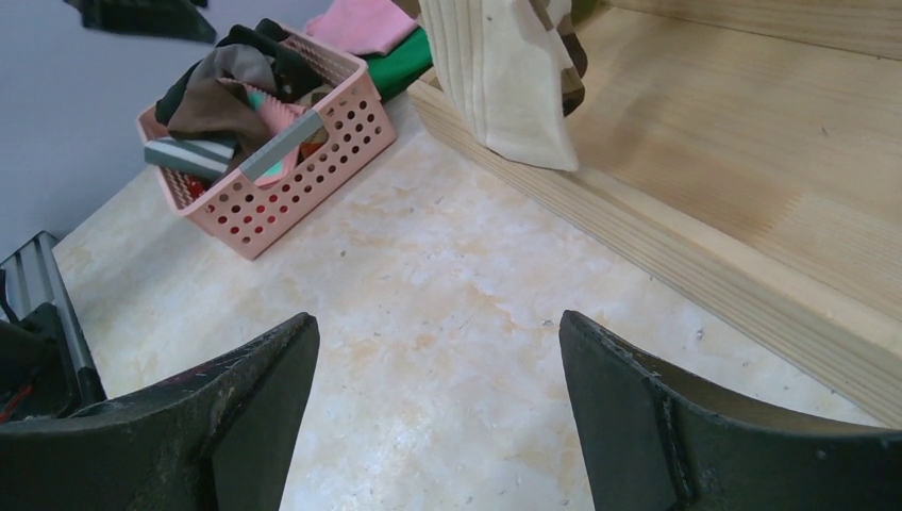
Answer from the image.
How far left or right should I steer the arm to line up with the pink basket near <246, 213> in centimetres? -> For the pink basket near <246, 213>: 17.8 cm left.
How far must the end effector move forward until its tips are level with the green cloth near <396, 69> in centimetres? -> It's 40.4 cm.
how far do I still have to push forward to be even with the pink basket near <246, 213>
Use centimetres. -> Around 21.3 cm to go.
